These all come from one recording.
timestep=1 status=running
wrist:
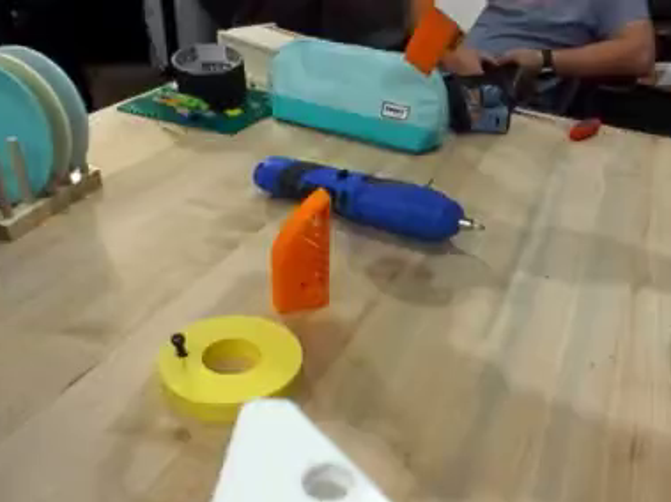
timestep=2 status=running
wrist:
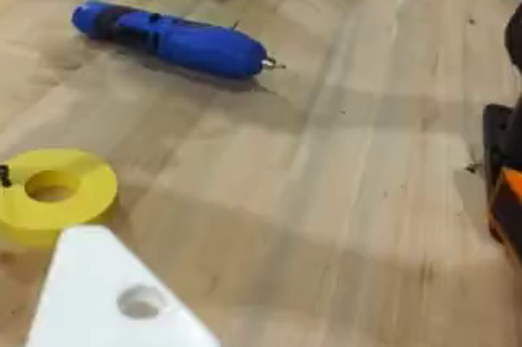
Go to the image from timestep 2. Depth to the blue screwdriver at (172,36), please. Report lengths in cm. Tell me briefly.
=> The depth of the blue screwdriver at (172,36) is 58.0 cm.
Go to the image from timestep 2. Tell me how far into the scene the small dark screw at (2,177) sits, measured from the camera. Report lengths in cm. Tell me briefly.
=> The camera sees the small dark screw at (2,177) at a depth of 40.1 cm.
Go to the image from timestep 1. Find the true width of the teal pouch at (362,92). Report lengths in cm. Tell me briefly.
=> From the image, the width of the teal pouch at (362,92) is estimated at 10.3 cm.
